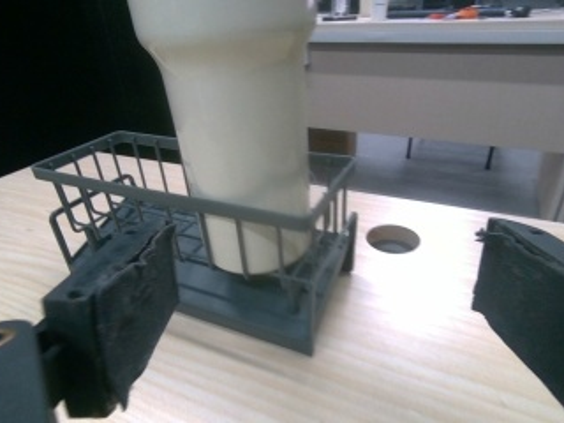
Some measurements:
For this image, determine the depth of the point at column 397, row 152.
2294 millimeters
Is the separation between the point at column 168, row 397 and the camera under 500 millimeters? (yes/no)
yes
How far does the point at column 194, row 27 lie from the point of view of this shot?
169 millimeters
Estimate the camera's range to the point at column 274, row 64.
190 millimeters
Between the point at column 274, row 64 and the point at column 397, row 152, what's the distance?
2236 millimeters
